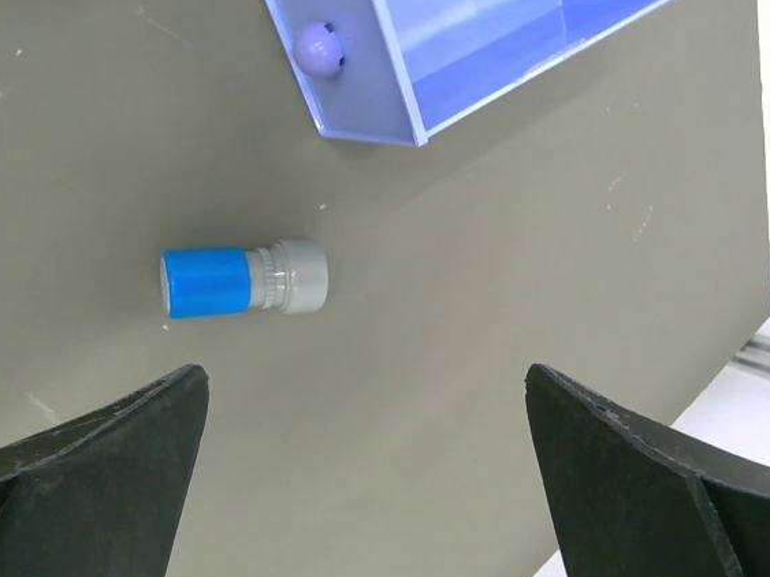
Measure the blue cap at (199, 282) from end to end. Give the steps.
Real size ≈ 3.3 cm
Edges: (162, 285), (249, 280)
Size in pixels = √((249 − 162)² + (285 − 280)²) = 87 px
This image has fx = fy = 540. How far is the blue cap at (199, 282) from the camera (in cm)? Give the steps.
Distance = focal length × real size ÷ size in pixels = 540 × 3.3 ÷ 87 = 20.5 cm
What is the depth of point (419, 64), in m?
0.255
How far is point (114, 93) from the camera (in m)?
0.197
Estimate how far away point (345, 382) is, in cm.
28.3
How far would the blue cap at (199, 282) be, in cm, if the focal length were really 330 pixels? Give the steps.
Distance = focal length × real size ÷ size in pixels = 330 × 3.3 ÷ 87 = 12.5 cm
